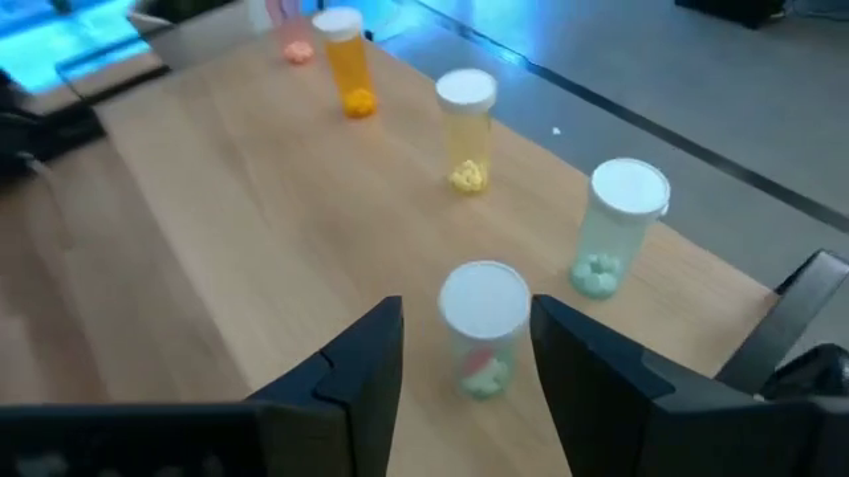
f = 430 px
If the image's left-right axis were reversed, which side of the pale green bottle at (613,227) would the yellow bottle at (463,126) be on: right or left? Answer: right
If a tool sits on the right side of the pale green bottle at (613,227) in the camera's view and pushes it sideways, will the pale green bottle at (613,227) move away from the gripper? Answer: no
In an image editor, if I drag the gripper horizontally until it overlaps the orange bottle at (346,60), which direction, left or right, do I drag? Answer: left
